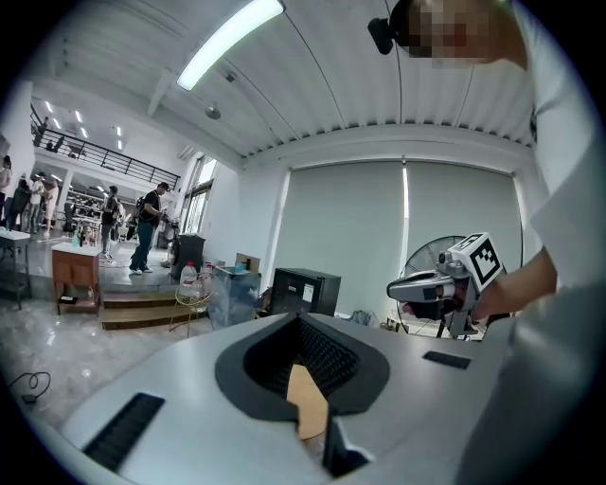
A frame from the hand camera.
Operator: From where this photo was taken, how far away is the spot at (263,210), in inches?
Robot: 87
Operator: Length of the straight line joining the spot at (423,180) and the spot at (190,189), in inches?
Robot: 271
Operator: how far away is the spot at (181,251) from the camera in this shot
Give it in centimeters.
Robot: 214
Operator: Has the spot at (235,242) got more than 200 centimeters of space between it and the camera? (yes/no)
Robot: Yes
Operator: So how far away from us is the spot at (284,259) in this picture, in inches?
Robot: 83
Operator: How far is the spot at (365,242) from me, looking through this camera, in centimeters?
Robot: 161
